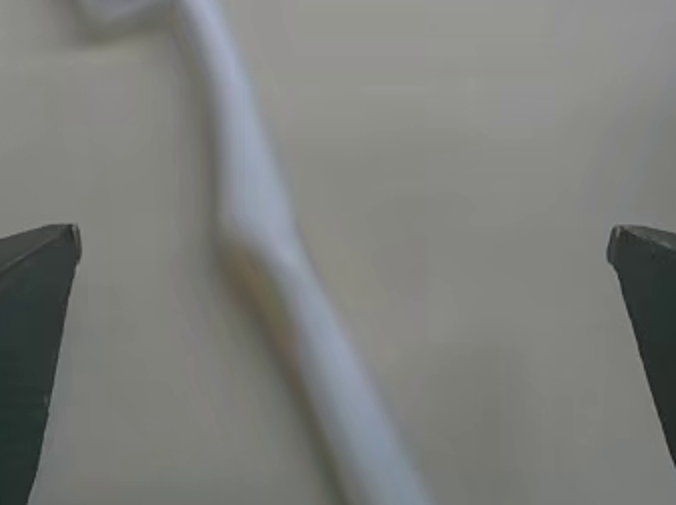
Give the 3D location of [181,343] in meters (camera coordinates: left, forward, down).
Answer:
(0.022, 0.113, 0.013)

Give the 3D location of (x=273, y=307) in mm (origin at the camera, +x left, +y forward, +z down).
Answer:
(9, 115, 8)

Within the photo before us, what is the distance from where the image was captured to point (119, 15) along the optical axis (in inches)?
4.89

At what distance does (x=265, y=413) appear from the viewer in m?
0.112

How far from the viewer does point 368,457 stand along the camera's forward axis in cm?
11.1

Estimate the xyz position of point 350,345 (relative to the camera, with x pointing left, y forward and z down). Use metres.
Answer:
(-0.002, 0.115, 0.013)

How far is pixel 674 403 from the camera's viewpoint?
0.296 feet

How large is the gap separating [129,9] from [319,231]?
48 mm

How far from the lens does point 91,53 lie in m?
0.125

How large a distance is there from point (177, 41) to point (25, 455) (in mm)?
73

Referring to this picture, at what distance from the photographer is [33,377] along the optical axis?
0.269ft

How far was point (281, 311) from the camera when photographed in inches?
4.53

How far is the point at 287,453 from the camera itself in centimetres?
11.2

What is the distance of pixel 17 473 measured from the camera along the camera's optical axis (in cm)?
7.8

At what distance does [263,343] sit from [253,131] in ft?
0.109
